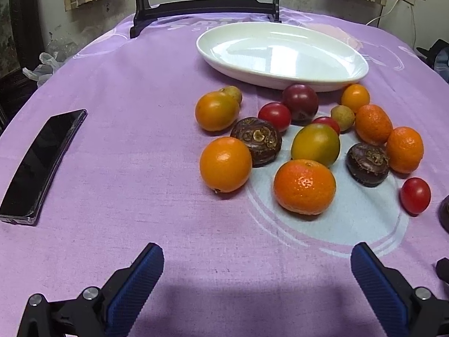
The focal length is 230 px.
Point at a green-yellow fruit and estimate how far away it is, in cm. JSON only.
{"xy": [316, 144], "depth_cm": 16.7}
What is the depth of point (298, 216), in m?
0.16
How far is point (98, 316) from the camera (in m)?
0.05
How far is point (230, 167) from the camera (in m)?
0.15
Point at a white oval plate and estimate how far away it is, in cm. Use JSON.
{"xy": [282, 54], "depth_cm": 32.6}
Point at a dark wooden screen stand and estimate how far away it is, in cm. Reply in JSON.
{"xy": [206, 6], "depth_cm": 43.3}
